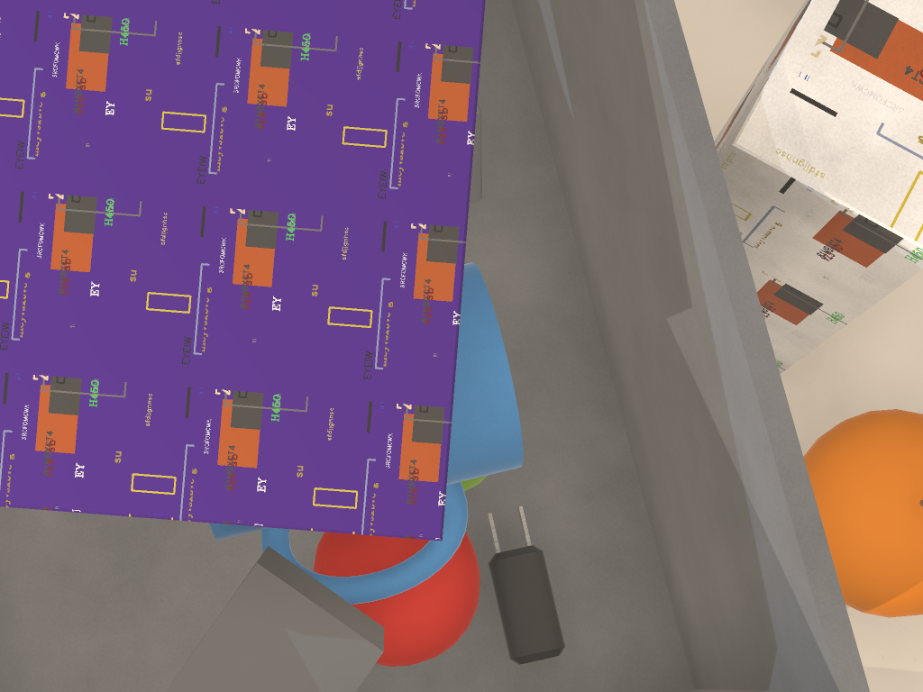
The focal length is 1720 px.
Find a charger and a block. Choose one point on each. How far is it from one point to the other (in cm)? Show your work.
Charger: at (525, 600), depth ≈ 67.6 cm
Block: at (283, 638), depth ≈ 55.0 cm
Gap in the image plane ≈ 8.2 cm
Depth gap = 67.6 − 55.0 = 12.6 cm
Straight-line distance = √(gap in the image plane² + depth gap²) = √(8.2² + 12.6²) = 15.0 cm
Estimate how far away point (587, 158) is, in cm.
66.1
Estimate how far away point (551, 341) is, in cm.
71.8
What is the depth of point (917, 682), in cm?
70.2
